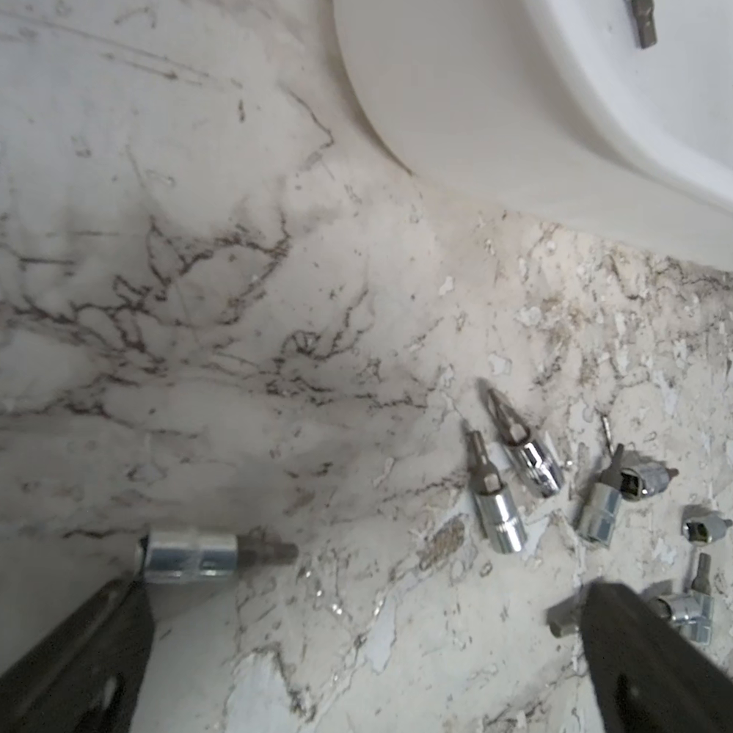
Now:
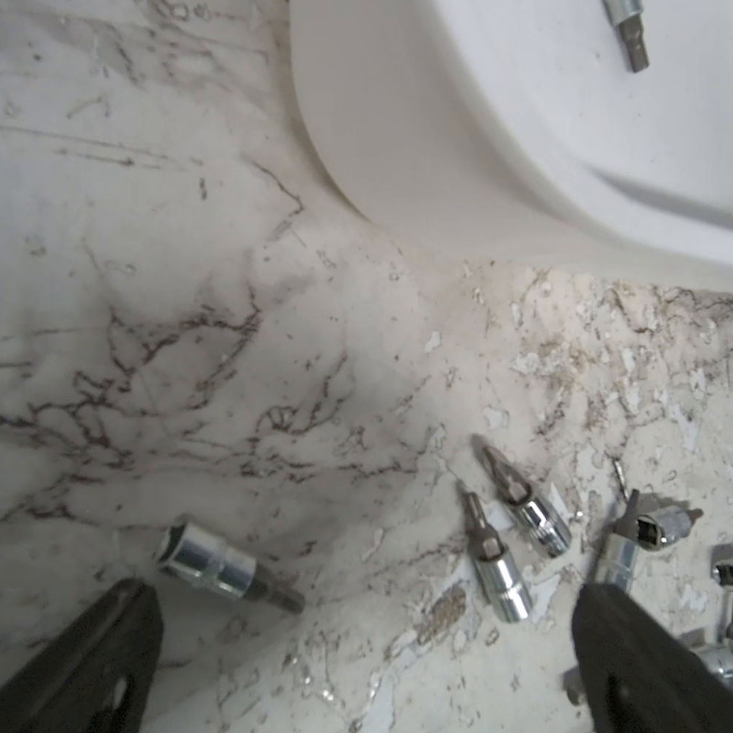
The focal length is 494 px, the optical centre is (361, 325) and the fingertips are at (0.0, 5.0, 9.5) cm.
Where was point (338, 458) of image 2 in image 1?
[355, 387]
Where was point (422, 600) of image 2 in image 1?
[426, 529]
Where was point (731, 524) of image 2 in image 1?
[701, 487]
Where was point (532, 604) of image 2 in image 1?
[524, 541]
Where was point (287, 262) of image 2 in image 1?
[316, 192]
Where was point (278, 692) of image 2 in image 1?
[292, 601]
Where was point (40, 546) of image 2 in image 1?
[77, 441]
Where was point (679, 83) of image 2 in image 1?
[681, 64]
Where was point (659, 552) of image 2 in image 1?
[638, 503]
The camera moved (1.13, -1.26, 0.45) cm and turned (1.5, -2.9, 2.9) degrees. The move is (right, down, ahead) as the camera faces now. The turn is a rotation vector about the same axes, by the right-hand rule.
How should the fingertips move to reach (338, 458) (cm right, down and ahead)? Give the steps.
Same point in image 1: (355, 387)
Lens distortion: small
Without the rotation = (355, 387) rotated by (-1.5, 2.9, -2.9) degrees = (384, 400)
Shift in y = 400 − 458 = -58 px
Pixels from centre = 400 − 325 = 75 px
Depth = (focal length × move down − pixels from centre × move ahead) / shift = (494 × (-1.26) − 75 × 0.45) / (-58) = (-622.44 − 33.75) / (-58) = -656.19 / (-58) = 11.3 cm
Right of the camera ≈ -0.5 cm
Down from the camera ≈ 2.8 cm
From the fingertips = (right, down, depth) − fingertips = (-0.5, 2.8, 11.3) − (0.0, 5.0, 9.5) = (-0.5, -2.2, 1.8) cm
Between the fingers? no
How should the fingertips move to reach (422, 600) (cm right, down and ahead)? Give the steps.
Same point in image 1: (426, 529)
Lens distortion: small
Without the rotation = (426, 529) rotated by (-1.5, 2.9, -2.9) degrees = (463, 542)
Shift in y = 542 − 600 = -58 px
Pixels from centre = 542 − 325 = 217 px
Depth = (focal length × move down − pixels from centre × move ahead) / shift = (494 × (-1.26) − 217 × 0.45) / (-58) = (-622.44 − 97.65) / (-58) = -720.09 / (-58) = 12.4 cm
Right of the camera ≈ 1.5 cm
Down from the camera ≈ 6.5 cm
From the fingertips = (right, down, depth) − fingertips = (1.5, 6.5, 12.4) − (0.0, 5.0, 9.5) = (1.5, 1.5, 2.9) cm
Between the fingers? no
